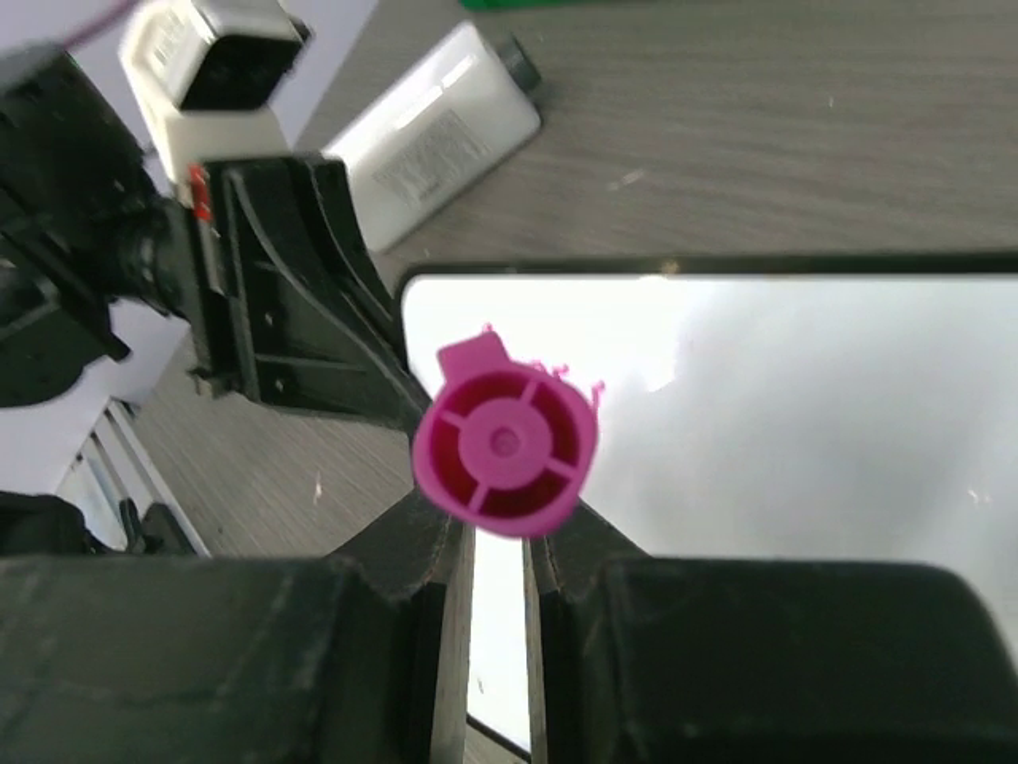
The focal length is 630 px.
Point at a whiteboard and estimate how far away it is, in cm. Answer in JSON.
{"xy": [786, 417], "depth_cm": 15.6}
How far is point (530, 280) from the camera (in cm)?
19.9
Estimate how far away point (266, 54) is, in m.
0.233
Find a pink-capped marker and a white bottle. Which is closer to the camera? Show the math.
Pink-capped marker: pixel (506, 436), depth ≈ 6.7 cm
White bottle: pixel (457, 112), depth ≈ 40.4 cm
Comparison: 6.7 < 40.4
Answer: pink-capped marker
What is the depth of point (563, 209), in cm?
39.4
